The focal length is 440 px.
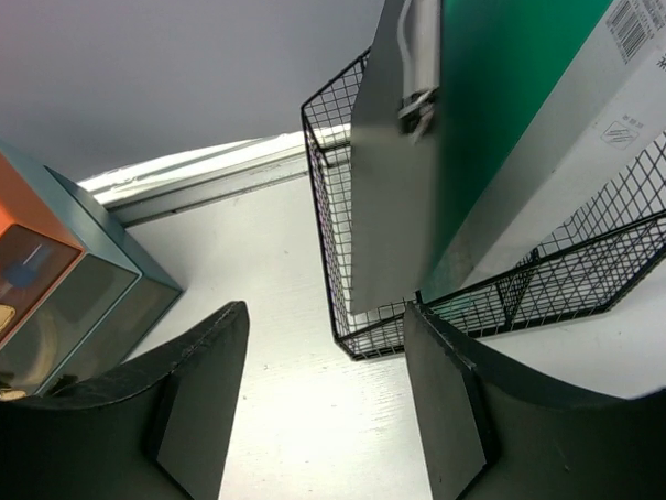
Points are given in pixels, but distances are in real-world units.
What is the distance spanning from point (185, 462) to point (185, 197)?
535 mm

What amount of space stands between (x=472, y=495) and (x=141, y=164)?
2.016 ft

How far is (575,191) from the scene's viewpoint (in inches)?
7.93

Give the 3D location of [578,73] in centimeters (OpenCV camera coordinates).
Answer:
(10.5, -7.6, 18.6)

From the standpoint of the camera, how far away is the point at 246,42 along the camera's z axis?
42.2 centimetres

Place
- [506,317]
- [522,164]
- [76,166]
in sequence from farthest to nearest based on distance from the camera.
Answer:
[76,166] > [506,317] > [522,164]

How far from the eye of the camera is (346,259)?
48.7cm

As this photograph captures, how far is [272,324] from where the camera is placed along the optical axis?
483 millimetres

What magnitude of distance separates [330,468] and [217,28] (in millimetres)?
435

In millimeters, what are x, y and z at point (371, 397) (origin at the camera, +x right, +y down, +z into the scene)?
(38, 147, 434)

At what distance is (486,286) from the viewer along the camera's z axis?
0.283 m

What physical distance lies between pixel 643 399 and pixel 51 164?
2.166ft

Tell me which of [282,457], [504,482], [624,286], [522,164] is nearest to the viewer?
[504,482]

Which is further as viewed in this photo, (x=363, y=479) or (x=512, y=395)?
(x=363, y=479)

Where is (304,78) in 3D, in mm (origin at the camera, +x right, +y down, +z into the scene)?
(-32, -190, 481)

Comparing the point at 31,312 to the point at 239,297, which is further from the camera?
the point at 239,297

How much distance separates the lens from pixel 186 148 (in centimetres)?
57.2

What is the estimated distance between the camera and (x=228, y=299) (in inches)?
19.88

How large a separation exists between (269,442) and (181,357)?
0.392 metres

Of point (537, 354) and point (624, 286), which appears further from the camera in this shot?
point (537, 354)

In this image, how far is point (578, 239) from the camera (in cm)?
41.8

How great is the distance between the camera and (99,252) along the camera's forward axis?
394 mm

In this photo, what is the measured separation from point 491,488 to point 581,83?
0.580ft
